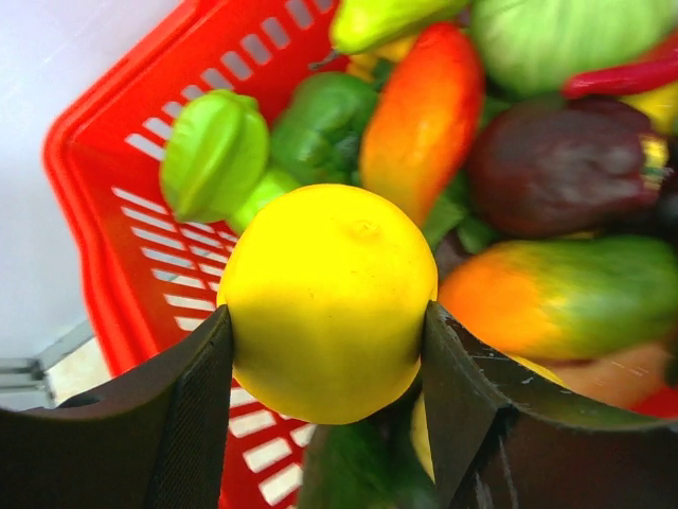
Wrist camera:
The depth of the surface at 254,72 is 28.5 cm.
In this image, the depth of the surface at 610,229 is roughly 21.9 cm.
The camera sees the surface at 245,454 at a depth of 21.3 cm.
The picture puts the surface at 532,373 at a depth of 9.1 cm.
